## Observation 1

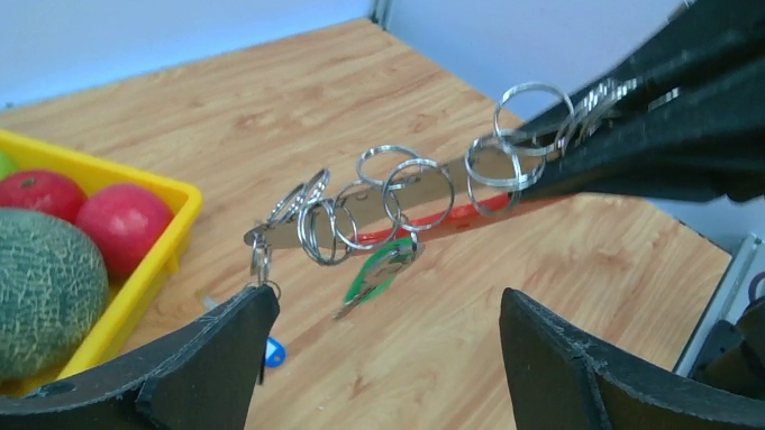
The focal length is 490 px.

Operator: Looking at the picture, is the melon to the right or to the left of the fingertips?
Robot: Left.
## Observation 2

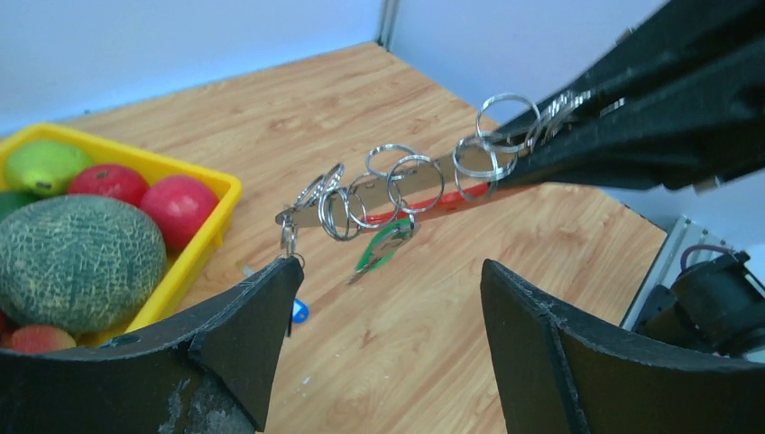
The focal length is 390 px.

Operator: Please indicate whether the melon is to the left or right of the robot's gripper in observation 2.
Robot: Left.
